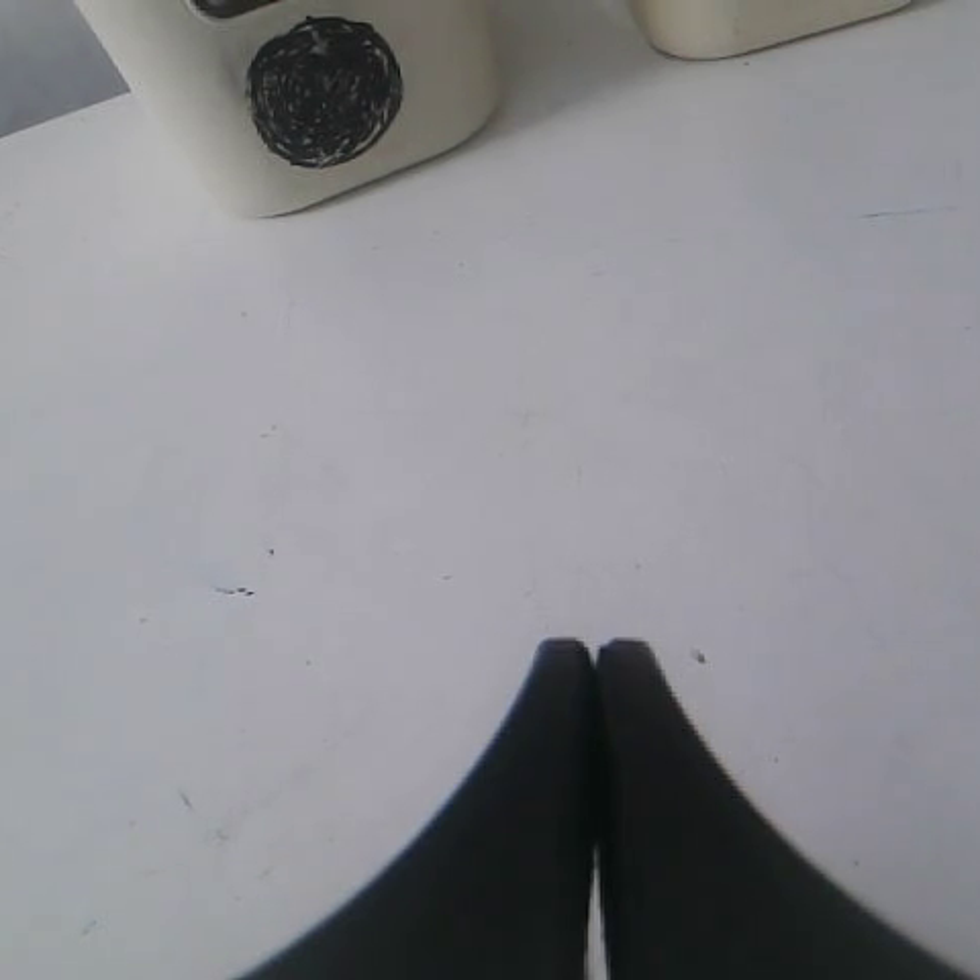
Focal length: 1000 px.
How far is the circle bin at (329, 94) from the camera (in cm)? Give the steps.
Real span ≈ 15.5 cm
Opposite edges: (145, 108), (493, 108)
Apparent span = 493 - 145 = 348 px
Depth = focal length × real span / apparent span = 1000 × 15.5 / 348 = 44.5 cm
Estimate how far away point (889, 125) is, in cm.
42.6
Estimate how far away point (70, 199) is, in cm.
54.8
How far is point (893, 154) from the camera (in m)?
0.411
